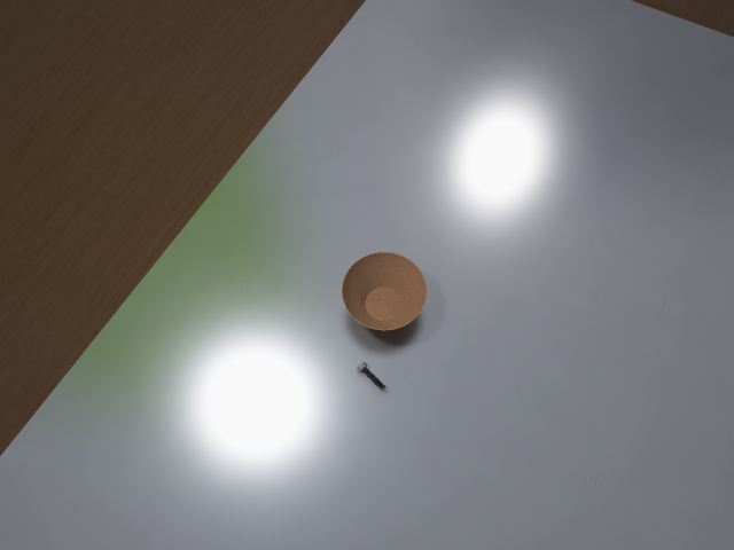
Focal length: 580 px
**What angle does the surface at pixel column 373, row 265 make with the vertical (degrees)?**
29

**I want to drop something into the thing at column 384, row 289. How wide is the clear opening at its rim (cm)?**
12.9

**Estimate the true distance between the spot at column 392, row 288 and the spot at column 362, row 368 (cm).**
14.8

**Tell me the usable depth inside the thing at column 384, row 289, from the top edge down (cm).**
5.8

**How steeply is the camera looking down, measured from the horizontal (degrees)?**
65

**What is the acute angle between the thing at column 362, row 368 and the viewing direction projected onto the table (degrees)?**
44

